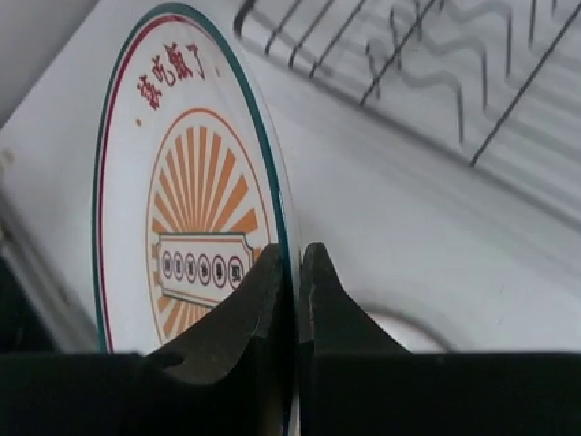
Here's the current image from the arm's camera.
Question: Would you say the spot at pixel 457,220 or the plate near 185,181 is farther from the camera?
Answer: spot at pixel 457,220

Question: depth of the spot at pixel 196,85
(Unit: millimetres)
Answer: 195

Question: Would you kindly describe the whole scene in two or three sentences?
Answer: A dark gripper holds a white plate with a coloured rim, decorated with Chinese characters and a sunburst design. Behind it is a pale surface with a metal wire rack at the top right. Part of another round, white object shows behind the gripper near the bottom.

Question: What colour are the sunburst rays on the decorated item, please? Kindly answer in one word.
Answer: Orange

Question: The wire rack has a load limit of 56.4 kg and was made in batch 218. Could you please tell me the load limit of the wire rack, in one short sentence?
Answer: The wire rack's load limit is 56.4 kg.

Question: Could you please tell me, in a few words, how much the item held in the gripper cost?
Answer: The photo can't show that.

